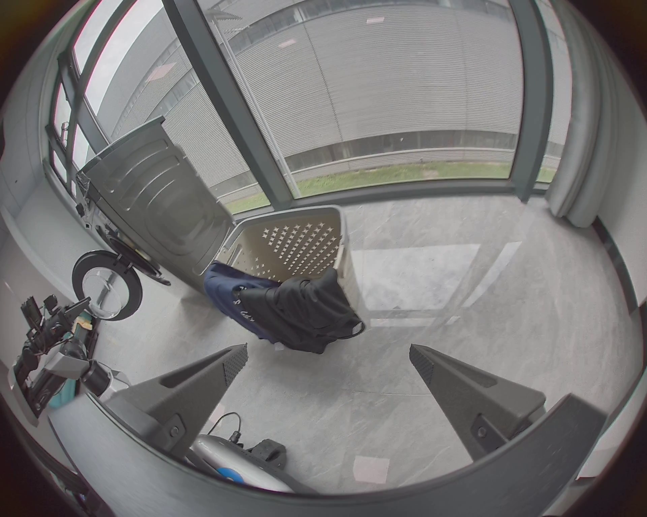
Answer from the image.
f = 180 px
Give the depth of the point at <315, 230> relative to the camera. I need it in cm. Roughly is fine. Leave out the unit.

54

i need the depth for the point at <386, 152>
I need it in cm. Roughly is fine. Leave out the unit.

83

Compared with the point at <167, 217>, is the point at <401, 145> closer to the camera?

no

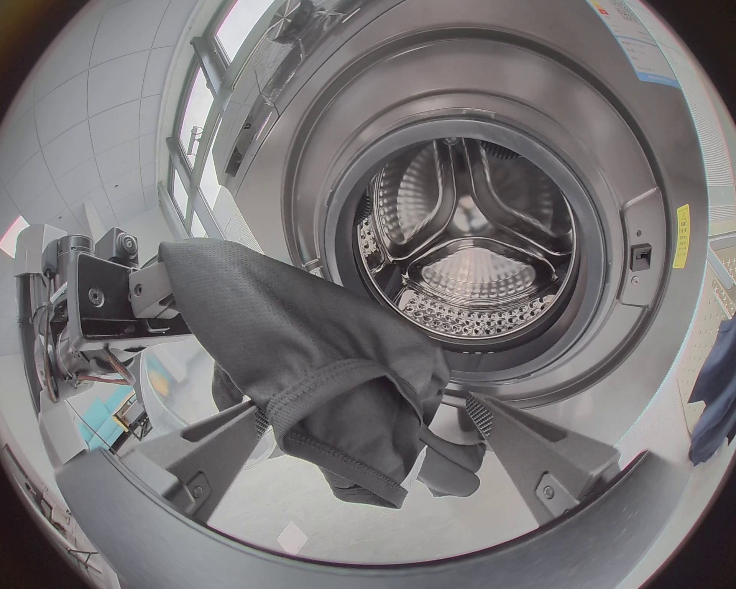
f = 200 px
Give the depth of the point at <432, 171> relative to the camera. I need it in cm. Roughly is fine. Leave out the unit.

40

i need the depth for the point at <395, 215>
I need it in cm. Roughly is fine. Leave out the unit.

51

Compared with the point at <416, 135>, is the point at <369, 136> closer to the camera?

no

